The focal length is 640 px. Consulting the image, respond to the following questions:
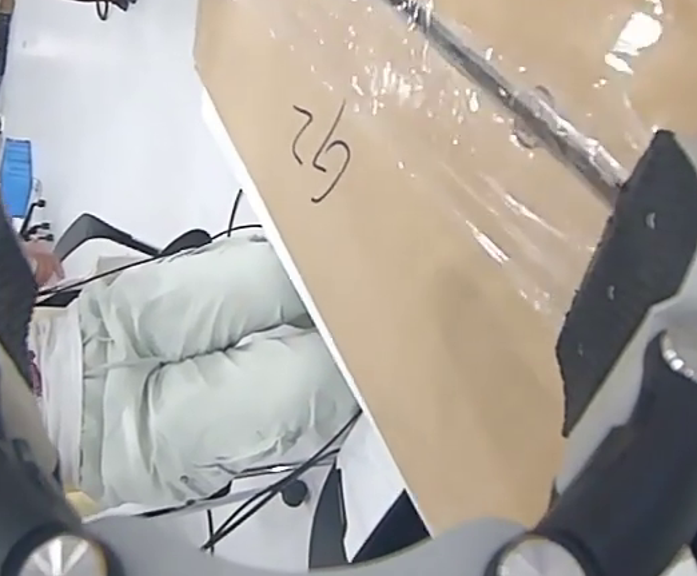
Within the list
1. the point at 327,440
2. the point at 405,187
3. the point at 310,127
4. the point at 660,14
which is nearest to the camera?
the point at 660,14

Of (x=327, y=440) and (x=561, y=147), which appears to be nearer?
(x=561, y=147)

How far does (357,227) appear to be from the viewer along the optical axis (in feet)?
0.717

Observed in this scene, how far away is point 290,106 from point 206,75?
102 millimetres

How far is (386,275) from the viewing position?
0.676 ft

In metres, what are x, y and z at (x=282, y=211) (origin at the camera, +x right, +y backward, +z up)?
(-0.030, -0.265, 0.032)

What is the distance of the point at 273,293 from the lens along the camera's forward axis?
38.17 inches

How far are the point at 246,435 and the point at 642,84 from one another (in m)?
0.890

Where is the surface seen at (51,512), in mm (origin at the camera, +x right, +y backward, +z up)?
(-30, -69, -23)

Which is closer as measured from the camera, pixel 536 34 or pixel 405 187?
pixel 536 34

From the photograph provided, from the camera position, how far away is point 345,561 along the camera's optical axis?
3.078ft

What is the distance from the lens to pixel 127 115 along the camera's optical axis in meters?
2.976

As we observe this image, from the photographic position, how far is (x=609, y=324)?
91mm

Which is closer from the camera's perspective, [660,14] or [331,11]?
[660,14]

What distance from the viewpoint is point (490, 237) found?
0.543ft

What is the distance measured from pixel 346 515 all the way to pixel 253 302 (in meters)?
0.321

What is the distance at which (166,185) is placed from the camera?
2526 millimetres

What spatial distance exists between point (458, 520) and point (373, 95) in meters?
0.128

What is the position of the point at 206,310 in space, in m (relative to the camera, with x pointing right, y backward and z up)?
(-0.222, -0.985, -0.032)

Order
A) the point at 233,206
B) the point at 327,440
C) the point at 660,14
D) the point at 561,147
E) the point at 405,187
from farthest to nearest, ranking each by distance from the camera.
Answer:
1. the point at 233,206
2. the point at 327,440
3. the point at 405,187
4. the point at 561,147
5. the point at 660,14

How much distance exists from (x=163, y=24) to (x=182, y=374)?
215.9 centimetres

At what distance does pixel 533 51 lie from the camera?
14.5 centimetres
